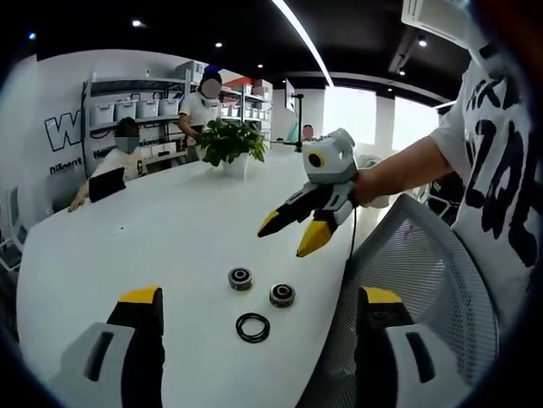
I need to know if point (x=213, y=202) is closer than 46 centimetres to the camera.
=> No.
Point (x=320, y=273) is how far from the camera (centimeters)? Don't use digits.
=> Thirty-three centimetres.
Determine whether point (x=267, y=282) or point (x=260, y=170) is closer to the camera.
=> Point (x=267, y=282).
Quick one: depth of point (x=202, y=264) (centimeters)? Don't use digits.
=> Thirty-four centimetres.
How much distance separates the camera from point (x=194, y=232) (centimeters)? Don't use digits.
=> Forty-four centimetres.
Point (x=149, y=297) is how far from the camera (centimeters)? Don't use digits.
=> Eight centimetres.
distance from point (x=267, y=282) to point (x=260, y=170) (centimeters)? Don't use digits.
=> Eighty-five centimetres.
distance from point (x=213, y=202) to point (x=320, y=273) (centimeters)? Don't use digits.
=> Forty-five centimetres.
